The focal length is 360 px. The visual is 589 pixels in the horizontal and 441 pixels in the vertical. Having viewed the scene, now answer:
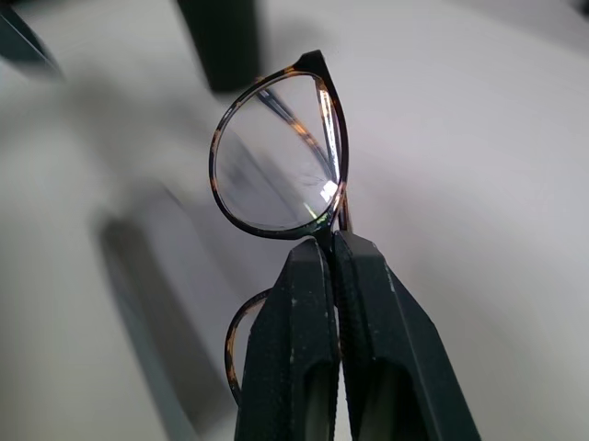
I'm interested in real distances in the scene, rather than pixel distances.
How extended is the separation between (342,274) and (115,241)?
0.710ft

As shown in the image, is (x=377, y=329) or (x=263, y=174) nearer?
(x=377, y=329)

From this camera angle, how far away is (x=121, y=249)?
24.3 centimetres

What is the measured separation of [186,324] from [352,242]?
0.507 ft

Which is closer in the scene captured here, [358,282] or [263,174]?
[358,282]

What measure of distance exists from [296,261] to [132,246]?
19.9cm

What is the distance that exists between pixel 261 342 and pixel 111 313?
7.47 inches

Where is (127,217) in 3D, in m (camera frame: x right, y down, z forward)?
(-0.116, -0.002, 0.258)

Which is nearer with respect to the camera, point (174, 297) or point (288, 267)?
point (288, 267)

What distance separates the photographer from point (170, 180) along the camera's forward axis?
274 mm

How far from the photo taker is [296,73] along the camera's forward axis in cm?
12.5

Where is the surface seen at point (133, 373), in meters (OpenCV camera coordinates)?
(-0.085, 0.083, 0.196)

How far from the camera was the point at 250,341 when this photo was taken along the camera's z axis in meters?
0.064

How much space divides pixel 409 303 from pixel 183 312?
0.173m

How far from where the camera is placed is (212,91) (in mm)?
335

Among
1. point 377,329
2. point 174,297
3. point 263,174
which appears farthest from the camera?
point 174,297

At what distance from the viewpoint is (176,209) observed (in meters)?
0.258

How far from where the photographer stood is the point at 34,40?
176 millimetres

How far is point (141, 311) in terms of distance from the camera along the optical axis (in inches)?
8.54

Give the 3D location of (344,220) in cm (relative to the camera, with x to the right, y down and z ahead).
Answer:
(1.6, 0.0, 11.0)

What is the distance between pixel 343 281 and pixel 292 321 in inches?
0.63

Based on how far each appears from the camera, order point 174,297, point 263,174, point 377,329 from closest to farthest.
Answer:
point 377,329 < point 263,174 < point 174,297

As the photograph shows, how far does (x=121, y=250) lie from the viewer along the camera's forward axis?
0.243m
